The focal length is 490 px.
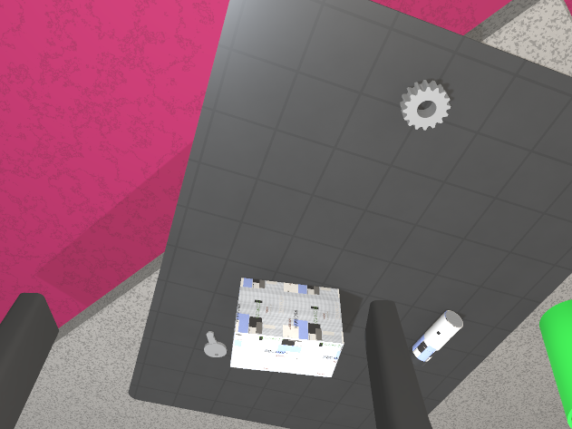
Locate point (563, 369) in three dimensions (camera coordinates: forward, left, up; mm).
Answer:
(442, -250, -140)

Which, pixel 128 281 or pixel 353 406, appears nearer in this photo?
pixel 128 281

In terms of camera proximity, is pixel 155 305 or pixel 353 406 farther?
pixel 353 406

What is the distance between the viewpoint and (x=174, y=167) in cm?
142.0

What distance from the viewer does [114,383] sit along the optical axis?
0.582 meters

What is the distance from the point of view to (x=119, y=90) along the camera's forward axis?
1.273m

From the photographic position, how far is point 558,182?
1.286ft

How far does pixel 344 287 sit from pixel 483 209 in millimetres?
145

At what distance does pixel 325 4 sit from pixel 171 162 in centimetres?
115.6

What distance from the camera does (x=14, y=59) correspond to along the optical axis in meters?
1.226

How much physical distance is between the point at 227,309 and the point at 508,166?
0.289m

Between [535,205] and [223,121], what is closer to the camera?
[223,121]

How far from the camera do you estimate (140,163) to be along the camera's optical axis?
1.414 m

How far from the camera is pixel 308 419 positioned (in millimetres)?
623

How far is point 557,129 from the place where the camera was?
36.2cm

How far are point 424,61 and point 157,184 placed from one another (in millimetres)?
1223

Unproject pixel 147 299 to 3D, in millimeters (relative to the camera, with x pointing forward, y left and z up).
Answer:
(489, 138, -85)

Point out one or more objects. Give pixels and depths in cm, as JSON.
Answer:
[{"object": "box", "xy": [287, 328], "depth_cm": 42.5}, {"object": "battery", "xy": [435, 337], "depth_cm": 48.8}, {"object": "key", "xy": [214, 346], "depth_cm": 52.7}, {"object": "gear", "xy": [430, 112], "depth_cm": 34.7}]
